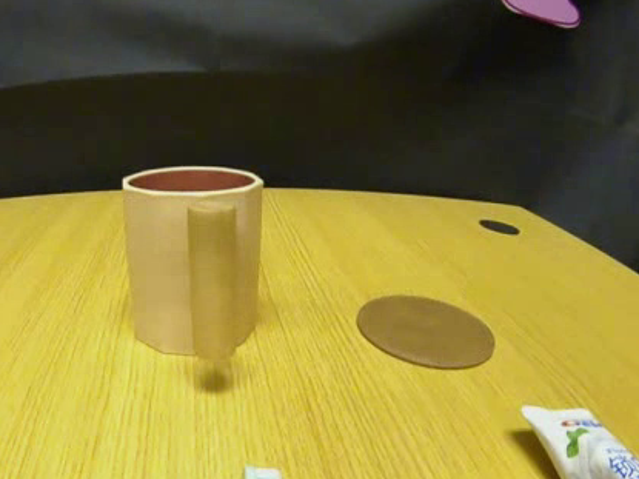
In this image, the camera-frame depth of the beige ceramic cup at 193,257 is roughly 0.213 metres.
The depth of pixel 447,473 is 0.190 metres.
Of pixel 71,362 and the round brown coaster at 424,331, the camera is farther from the round brown coaster at 424,331.
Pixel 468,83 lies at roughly 0.659 metres from the camera.
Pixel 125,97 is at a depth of 0.571 metres.
